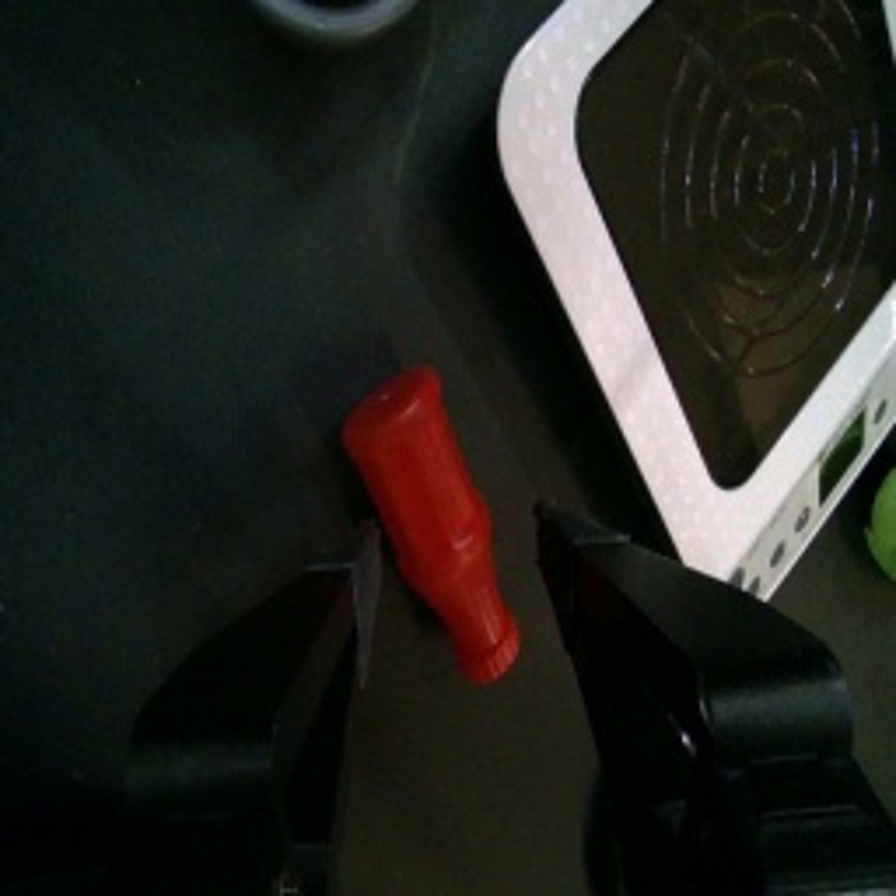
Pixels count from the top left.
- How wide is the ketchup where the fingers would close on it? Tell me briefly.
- Probably around 1.0 in.
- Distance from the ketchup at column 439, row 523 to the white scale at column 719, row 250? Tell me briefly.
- Looks like 3.9 in.
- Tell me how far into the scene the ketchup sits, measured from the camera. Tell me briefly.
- Estimated at 5.6 in.
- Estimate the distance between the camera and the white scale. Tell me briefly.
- It's 6.1 in away.
